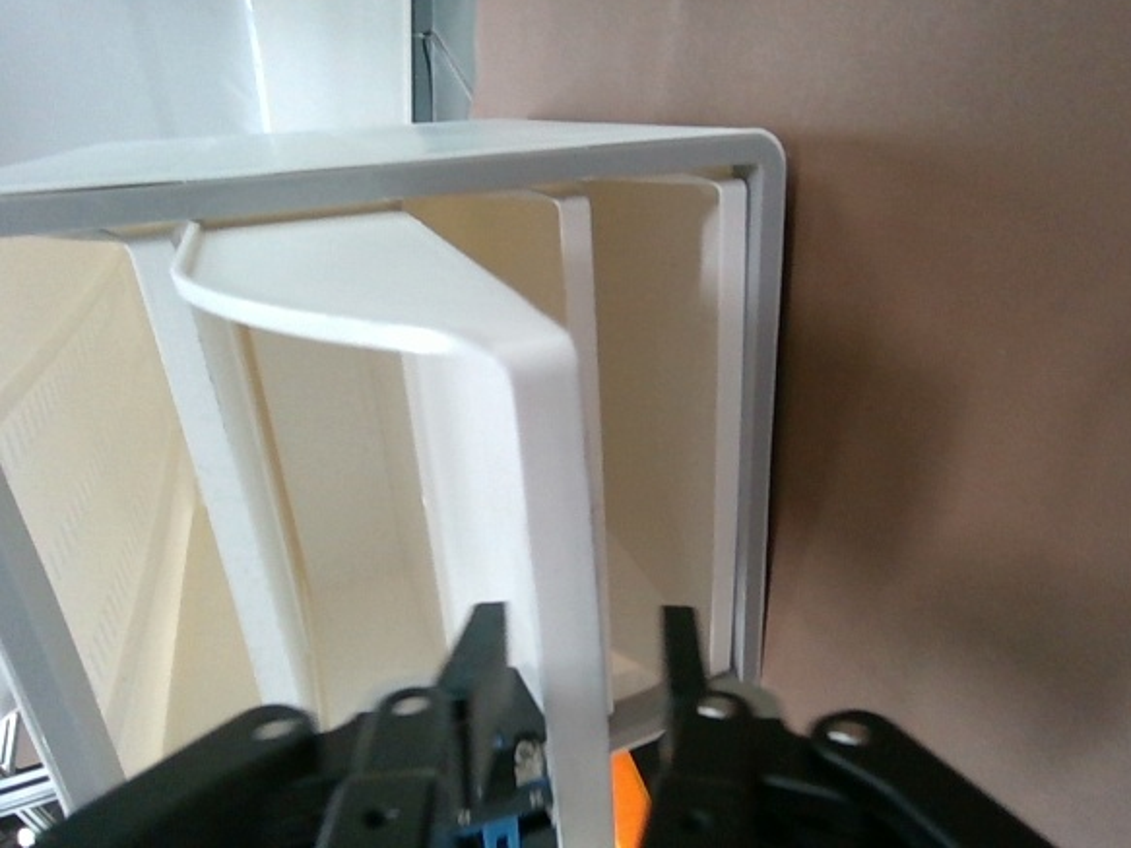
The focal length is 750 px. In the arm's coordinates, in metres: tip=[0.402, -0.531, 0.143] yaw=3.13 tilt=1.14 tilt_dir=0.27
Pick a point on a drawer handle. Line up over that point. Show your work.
Drawer handle: pixel (553, 441)
Spot straight below the gripper: (1037, 517)
Offset right in the picture ≈ 0.012 m (measured parallel to the ground, though from here the point appears left of the landing spot)
Offset up in the picture ≈ 0.062 m
Picture right, in the arm's axes = (cos(yaw), sin(yaw)) = (cos(3.13), sin(3.13)) = (-1.000, 0.012)
Picture up, in the arm's axes = (-sin(yaw), cos(yaw)) = (-0.012, -1.000)
Move = offset right · picture right + offset up · picture up = 0.012 · (-1.000, 0.012) + 0.062 · (-0.012, -1.000) = (-0.013, -0.062) m
New position = tip + move = (0.402, -0.531) + (-0.013, -0.062) = (0.389, -0.593) m
Distance to move = √((-0.013)² + (-0.062)²) = 0.063 m
Already lined up (within 0.02 m)? 0.063 ≥ 0.02, so no
